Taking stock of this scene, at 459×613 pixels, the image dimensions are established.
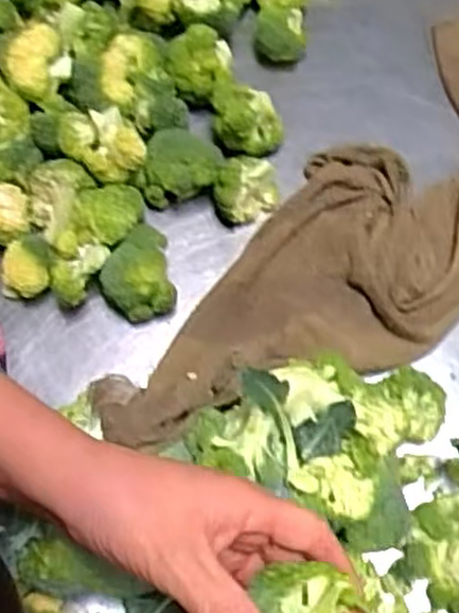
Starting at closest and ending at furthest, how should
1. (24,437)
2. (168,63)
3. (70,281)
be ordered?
(24,437)
(70,281)
(168,63)

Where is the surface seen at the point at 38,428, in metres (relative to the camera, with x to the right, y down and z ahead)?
(-0.082, 0.053, 0.338)

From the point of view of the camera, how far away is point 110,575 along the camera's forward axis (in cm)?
43.4

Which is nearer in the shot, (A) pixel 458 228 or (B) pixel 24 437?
(B) pixel 24 437

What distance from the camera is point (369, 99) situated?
63.7 centimetres

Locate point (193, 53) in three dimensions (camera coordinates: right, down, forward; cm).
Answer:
(-2.6, -18.3, 58.9)

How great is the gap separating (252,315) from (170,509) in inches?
10.31

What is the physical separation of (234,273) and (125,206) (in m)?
0.088

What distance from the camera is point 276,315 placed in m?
0.567

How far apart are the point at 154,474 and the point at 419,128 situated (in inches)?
16.04

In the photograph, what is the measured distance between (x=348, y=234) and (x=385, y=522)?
0.209m

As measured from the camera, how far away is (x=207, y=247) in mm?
588

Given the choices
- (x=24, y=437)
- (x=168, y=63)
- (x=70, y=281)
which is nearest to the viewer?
(x=24, y=437)

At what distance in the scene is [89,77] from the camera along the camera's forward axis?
0.580m

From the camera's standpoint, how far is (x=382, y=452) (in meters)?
0.458

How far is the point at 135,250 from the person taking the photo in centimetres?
54.3

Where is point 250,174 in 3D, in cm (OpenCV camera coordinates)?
(1.5, -9.3, 56.7)

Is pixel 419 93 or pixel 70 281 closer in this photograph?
pixel 70 281

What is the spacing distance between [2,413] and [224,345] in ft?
0.740

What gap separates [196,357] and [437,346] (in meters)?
0.177

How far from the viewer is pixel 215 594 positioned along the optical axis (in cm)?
29.7

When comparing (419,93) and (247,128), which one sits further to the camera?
(419,93)

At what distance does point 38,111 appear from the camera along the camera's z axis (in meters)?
0.570
